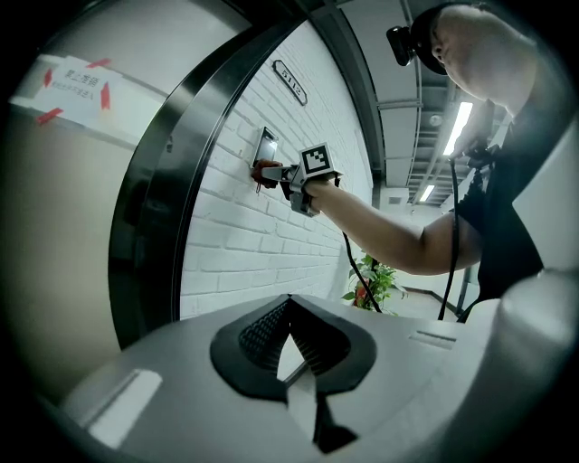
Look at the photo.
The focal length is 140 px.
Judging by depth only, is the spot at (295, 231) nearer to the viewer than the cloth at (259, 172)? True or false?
false
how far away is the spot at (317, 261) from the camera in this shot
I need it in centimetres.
about 85.7 cm
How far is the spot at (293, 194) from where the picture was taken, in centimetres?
about 32.6 cm
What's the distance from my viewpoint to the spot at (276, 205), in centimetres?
about 49.5 cm
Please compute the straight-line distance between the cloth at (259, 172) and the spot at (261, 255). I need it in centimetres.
about 27.3 cm
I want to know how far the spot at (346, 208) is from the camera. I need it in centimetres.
about 26.6 cm
